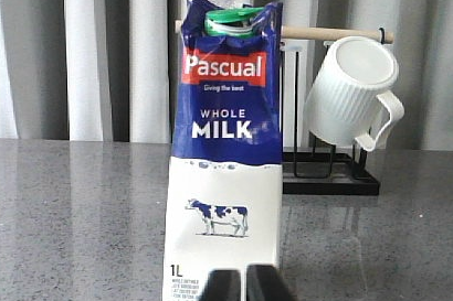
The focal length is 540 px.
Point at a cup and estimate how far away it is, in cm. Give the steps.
Position in the image: (349, 92)
Edges: (337, 144), (382, 46)
Apparent span = sqrt((382 - 337)^2 + (144 - 46)^2) = 108 px
True span: about 11.4 cm
Depth = focal length * true span / apparent span = 540 * 11.4 / 108 = 57.0 cm
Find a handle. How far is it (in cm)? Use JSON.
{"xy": [389, 101], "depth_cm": 54.1}
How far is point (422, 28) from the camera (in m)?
0.780
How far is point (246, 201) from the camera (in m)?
0.328
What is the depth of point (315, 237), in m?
0.487
